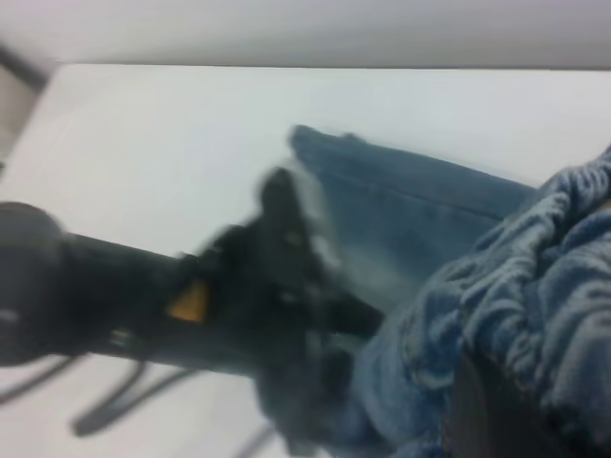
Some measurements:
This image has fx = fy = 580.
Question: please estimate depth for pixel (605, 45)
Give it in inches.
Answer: 18.3

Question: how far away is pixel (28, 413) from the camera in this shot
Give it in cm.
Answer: 67.0

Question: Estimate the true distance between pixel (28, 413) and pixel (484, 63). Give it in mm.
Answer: 619

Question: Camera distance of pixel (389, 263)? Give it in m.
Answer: 0.461

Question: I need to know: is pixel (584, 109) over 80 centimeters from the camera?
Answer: No.

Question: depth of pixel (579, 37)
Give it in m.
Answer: 0.471

